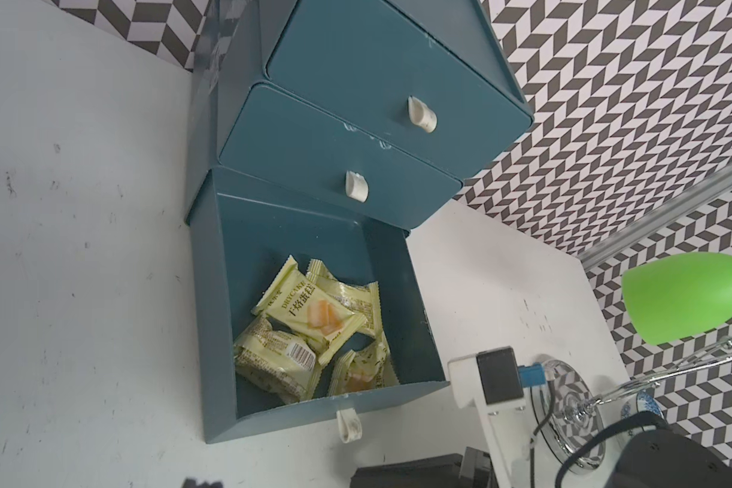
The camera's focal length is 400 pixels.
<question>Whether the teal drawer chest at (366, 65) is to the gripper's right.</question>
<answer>No</answer>
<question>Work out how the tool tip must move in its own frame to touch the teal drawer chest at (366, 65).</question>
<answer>Left by 1.4 centimeters, then up by 7.5 centimeters, then forward by 20.7 centimeters</answer>
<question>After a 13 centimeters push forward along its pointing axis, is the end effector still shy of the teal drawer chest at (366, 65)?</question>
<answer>Yes</answer>
